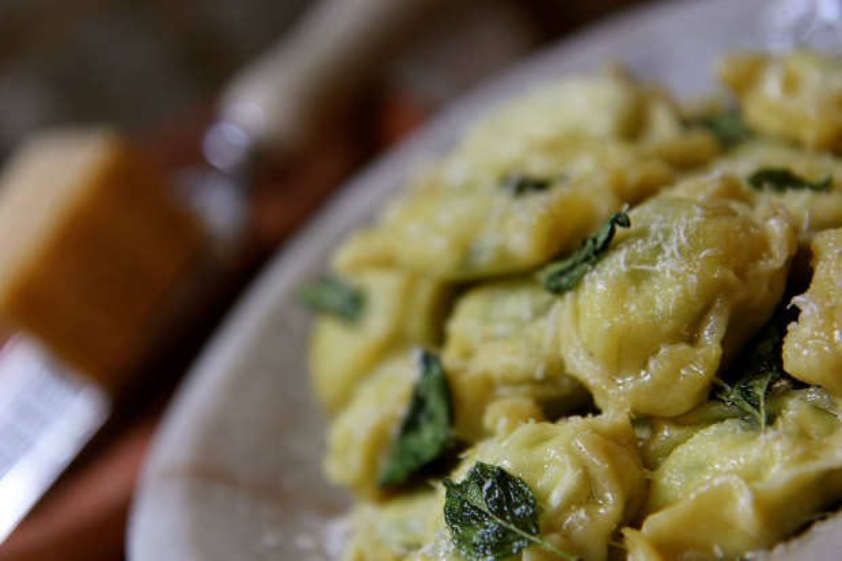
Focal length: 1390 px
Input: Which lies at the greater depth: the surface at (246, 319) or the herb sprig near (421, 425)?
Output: the surface at (246, 319)
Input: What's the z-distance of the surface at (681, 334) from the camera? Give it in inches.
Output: 9.2 inches
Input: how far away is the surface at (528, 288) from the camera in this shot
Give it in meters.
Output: 0.269 meters
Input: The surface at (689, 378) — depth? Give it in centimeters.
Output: 22.9 centimeters
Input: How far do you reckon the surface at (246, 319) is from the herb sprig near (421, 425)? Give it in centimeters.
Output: 9.9 centimeters
